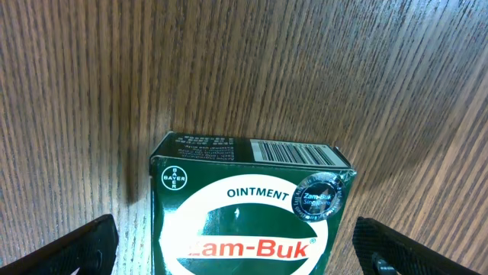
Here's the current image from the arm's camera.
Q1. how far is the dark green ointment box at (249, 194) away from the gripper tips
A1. about 24 mm

